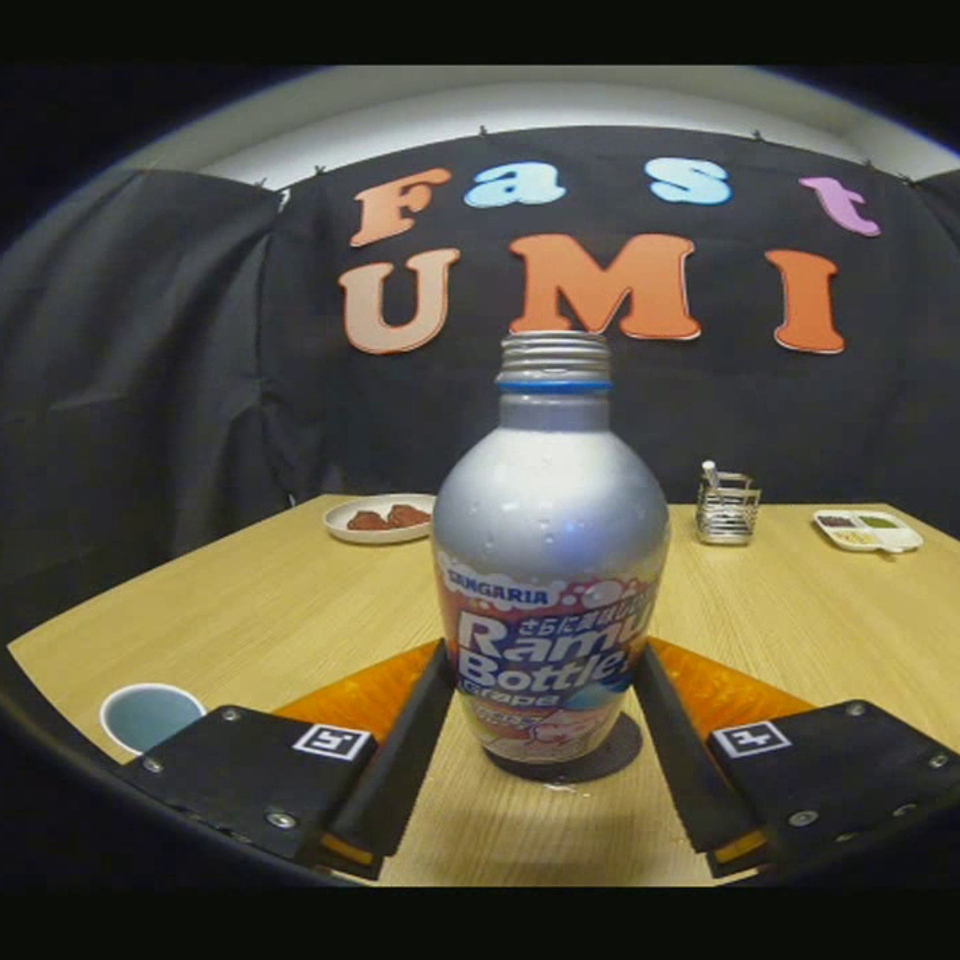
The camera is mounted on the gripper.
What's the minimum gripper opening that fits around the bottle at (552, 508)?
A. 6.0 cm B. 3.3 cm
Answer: A.
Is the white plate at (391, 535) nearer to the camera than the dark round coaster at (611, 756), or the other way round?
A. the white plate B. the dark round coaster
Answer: B.
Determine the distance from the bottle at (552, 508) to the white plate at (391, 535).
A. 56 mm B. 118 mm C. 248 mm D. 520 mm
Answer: D.
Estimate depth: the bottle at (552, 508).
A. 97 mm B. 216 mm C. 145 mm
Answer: A.
